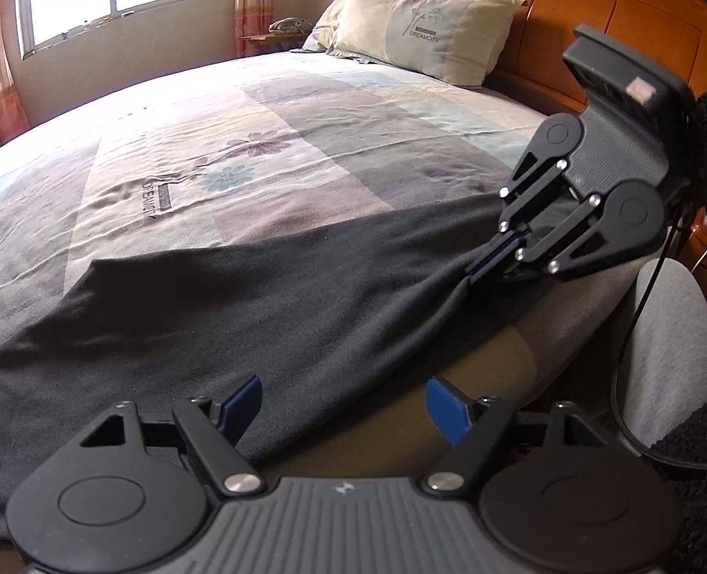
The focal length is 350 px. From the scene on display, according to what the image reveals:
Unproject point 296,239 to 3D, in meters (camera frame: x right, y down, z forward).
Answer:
(-0.047, -0.039, 0.283)

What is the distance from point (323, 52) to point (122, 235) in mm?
1452

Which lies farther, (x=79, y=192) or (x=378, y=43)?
(x=378, y=43)

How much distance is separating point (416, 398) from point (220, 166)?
0.386 m

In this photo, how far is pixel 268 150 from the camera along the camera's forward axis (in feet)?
1.501

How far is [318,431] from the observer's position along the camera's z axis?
188 mm

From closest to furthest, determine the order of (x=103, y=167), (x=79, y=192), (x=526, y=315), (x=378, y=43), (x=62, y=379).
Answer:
1. (x=62, y=379)
2. (x=526, y=315)
3. (x=79, y=192)
4. (x=103, y=167)
5. (x=378, y=43)

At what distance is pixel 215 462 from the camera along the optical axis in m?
0.063

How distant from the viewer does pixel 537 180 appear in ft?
0.700

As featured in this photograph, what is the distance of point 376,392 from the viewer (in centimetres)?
20.6

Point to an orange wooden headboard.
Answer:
(626, 20)

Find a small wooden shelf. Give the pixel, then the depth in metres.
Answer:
[273, 37], 1.510 metres

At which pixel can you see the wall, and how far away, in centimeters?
[162, 42], 163.1 centimeters

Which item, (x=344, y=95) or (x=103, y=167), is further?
(x=344, y=95)

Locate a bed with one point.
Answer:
[265,140]

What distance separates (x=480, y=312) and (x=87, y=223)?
437mm

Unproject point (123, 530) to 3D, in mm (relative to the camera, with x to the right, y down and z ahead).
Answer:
(-40, 42, 39)

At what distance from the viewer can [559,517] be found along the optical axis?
0.045 m

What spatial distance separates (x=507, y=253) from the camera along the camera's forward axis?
0.715 feet

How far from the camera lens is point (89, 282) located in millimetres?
226

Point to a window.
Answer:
(106, 10)

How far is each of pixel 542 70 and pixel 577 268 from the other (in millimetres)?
929
